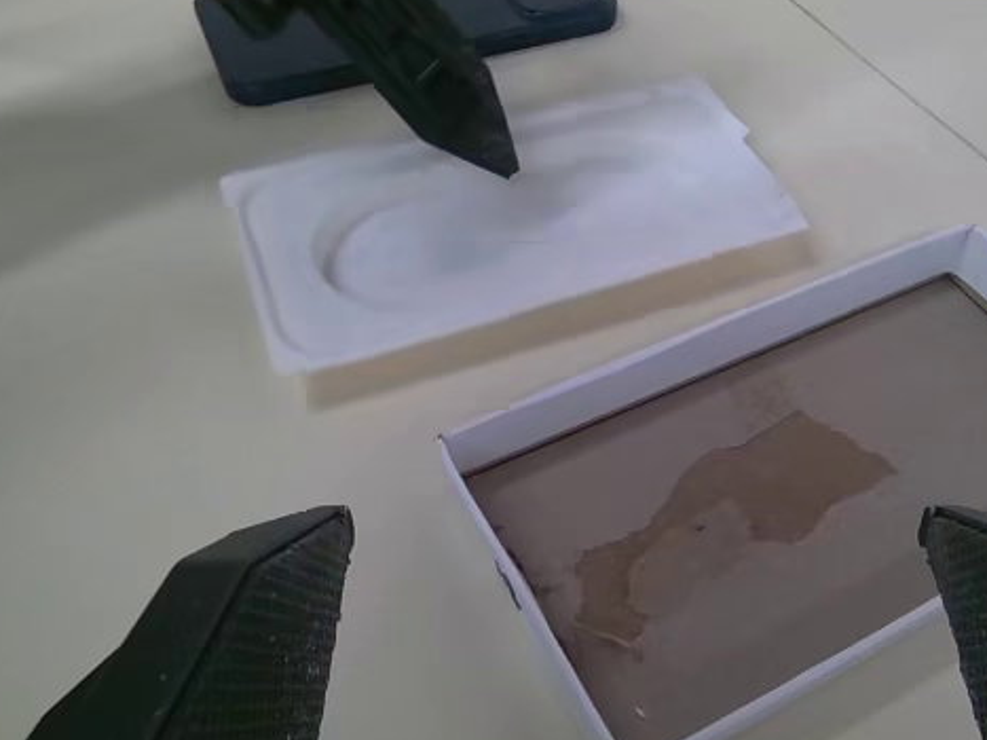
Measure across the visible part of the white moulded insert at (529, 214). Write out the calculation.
Physical size: about 18.2 cm
Endpoints: (249, 278), (762, 162)
Size in the image = sqrt((762 - 249)^2 + (278 - 162)^2) = 526 px
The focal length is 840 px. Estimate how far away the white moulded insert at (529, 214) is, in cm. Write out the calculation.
Distance from the camera = focal length * physical size / size in the image = 840 * 18.2 / 526 = 29.1 cm
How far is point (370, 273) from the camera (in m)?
0.27
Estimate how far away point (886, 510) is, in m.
0.22
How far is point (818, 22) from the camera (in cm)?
35.7
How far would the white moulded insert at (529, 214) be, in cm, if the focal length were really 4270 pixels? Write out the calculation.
Distance from the camera = focal length * physical size / size in the image = 4270 * 18.2 / 526 = 147.7 cm
